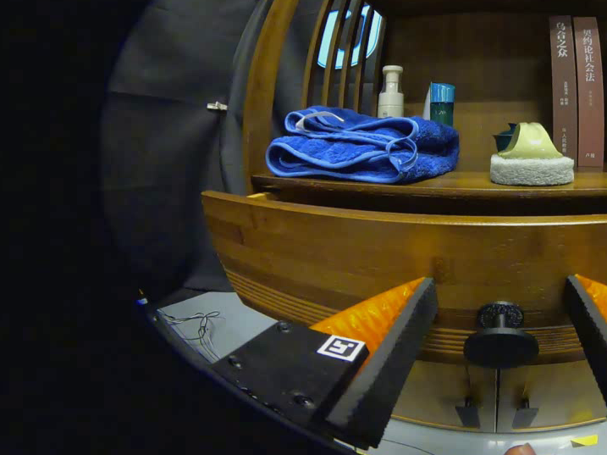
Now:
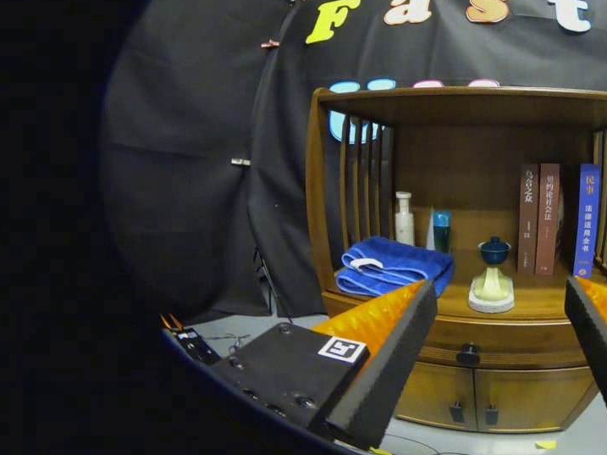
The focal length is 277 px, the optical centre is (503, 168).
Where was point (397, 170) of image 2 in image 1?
[387, 61]
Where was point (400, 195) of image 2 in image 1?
[388, 69]
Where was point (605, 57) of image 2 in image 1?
out of view
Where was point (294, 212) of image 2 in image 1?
hidden
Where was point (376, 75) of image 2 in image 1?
hidden
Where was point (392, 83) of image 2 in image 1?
hidden
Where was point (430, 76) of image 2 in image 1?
out of view
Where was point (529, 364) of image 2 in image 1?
out of view
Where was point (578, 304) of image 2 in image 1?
on the gripper
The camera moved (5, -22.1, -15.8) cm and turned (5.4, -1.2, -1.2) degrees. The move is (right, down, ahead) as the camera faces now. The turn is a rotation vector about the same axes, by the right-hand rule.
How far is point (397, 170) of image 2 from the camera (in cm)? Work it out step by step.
Same point in image 1: (387, 61)
Lens distortion: too large to triangulate
Estimated depth ≈ 71.1 cm
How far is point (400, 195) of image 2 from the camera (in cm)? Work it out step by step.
Same point in image 1: (388, 69)
Lens distortion: too large to triangulate
Estimated depth ≈ 57.6 cm
